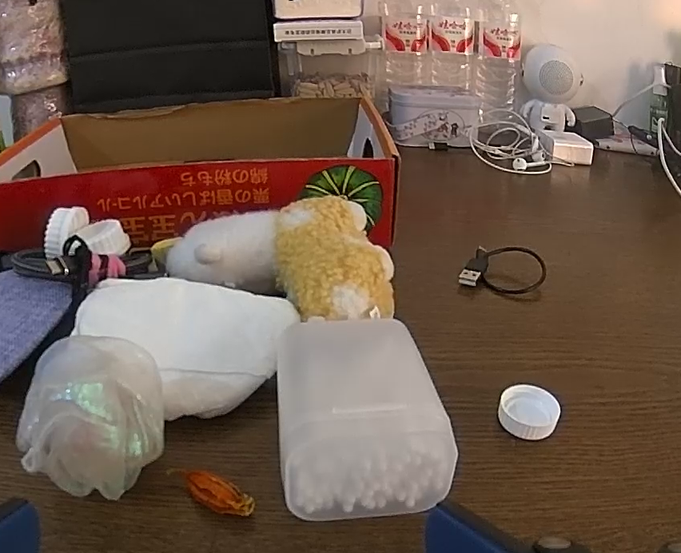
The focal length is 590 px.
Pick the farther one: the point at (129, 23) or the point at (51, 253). point at (129, 23)
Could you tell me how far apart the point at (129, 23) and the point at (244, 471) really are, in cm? 60.9
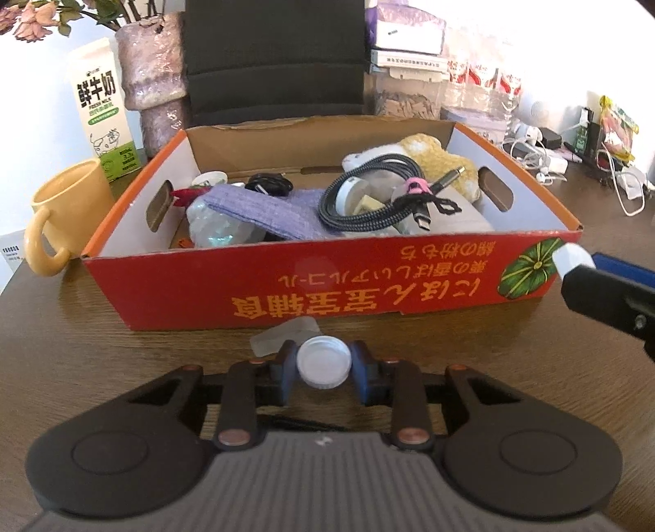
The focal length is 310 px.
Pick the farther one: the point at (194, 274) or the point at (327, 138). point at (327, 138)
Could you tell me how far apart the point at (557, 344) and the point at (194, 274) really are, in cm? 25.0
